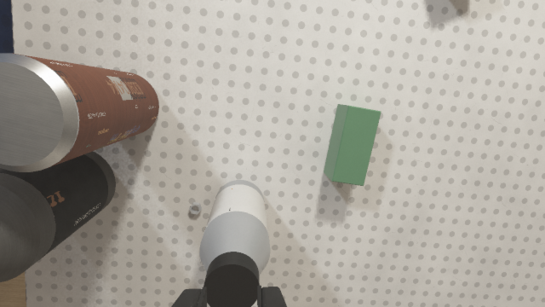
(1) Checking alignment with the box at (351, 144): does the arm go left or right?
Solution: Confirmed: right.
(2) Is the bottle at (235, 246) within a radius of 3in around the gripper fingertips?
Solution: yep
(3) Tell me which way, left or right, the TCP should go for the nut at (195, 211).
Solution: I'd say left.
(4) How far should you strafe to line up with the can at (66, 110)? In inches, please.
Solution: Roughly 2.9in to the left.
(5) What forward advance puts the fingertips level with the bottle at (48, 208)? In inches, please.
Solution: About 2.9in along the axis.
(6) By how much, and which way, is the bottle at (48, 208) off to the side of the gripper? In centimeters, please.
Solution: Roughly 11.8cm to the left for the bottle at (48, 208).
